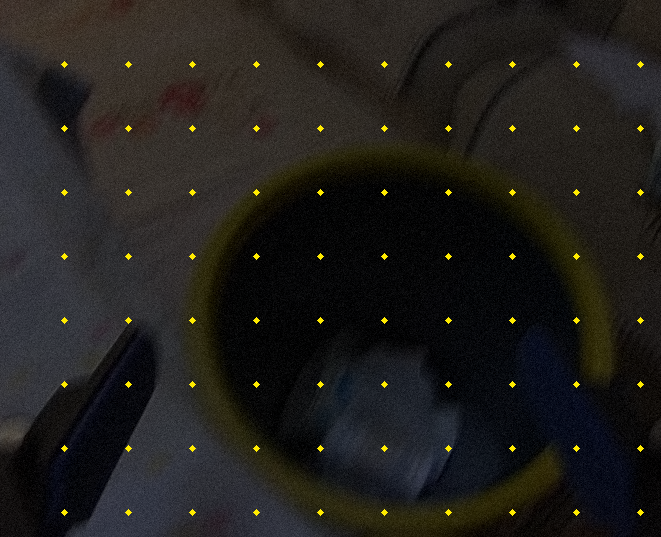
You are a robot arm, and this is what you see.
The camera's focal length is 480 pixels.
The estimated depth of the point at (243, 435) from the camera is 202 mm.
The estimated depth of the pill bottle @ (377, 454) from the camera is 373 mm.
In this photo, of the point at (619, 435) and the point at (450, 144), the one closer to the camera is the point at (619, 435).
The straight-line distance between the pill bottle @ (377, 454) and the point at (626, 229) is 517 mm.
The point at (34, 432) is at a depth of 71 mm.
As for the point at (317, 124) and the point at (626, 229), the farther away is the point at (317, 124).
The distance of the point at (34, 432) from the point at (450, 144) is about 930 mm.
